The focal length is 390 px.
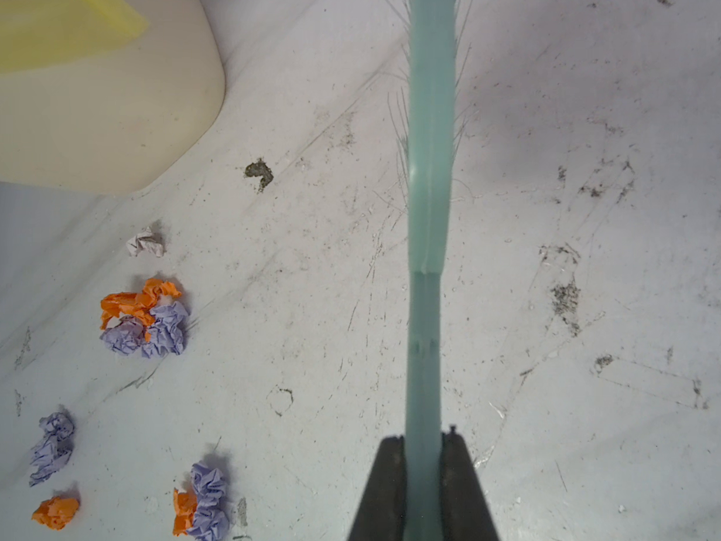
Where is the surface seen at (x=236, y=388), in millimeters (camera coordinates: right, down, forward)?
(-95, 86, 343)

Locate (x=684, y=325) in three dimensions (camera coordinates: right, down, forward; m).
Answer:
(0.165, 0.027, 0.183)

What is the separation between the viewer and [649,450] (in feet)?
0.626

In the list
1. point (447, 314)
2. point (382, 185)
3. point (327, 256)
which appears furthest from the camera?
point (327, 256)

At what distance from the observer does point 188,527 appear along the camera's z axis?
1.083 ft

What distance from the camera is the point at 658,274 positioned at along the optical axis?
18.9cm

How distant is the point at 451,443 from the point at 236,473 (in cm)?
29.4

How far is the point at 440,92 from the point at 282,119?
276 millimetres

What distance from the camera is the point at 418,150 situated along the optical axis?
0.082 metres

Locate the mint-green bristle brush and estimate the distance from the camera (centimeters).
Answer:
[431,132], 8.0 centimeters

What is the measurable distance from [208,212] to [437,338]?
0.320m

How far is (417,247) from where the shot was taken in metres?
0.092

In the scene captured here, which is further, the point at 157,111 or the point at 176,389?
the point at 176,389

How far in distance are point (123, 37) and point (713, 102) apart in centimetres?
35.8

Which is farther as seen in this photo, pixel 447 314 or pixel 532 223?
pixel 447 314

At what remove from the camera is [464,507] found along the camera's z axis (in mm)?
72

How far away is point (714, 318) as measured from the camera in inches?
6.92

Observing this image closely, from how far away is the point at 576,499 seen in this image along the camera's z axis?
0.209m
